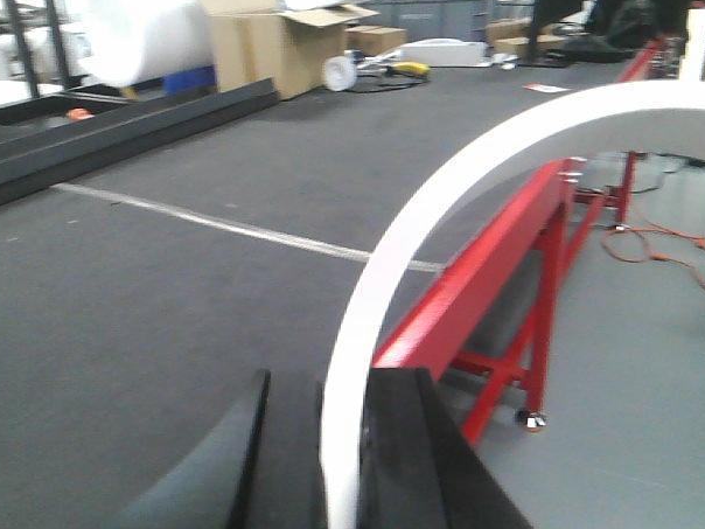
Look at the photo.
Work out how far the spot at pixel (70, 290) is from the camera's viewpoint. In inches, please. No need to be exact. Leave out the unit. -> 32
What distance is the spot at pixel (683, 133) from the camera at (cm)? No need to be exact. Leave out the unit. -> 14
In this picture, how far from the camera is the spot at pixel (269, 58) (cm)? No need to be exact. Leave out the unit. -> 185
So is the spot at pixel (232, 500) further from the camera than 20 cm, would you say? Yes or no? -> no
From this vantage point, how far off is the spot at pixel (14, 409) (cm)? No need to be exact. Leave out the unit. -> 57
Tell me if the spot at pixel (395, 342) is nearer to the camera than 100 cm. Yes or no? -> yes
